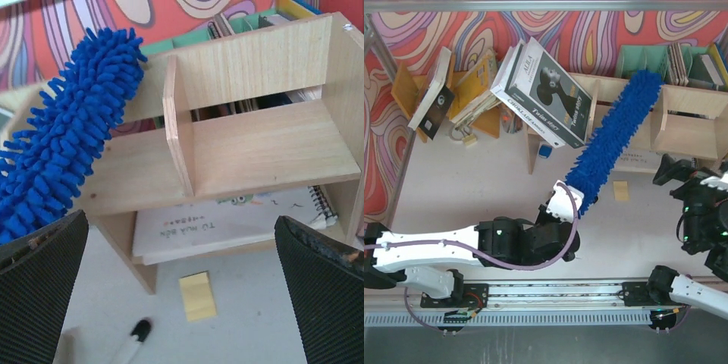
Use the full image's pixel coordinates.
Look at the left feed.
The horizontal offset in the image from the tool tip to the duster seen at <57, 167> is 10.5 cm to the left.
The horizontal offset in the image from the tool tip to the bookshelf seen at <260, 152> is 9.4 cm to the right.
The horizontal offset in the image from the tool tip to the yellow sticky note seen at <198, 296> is 2.5 cm to the right.
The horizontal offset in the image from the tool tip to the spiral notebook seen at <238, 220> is 8.0 cm to the right.
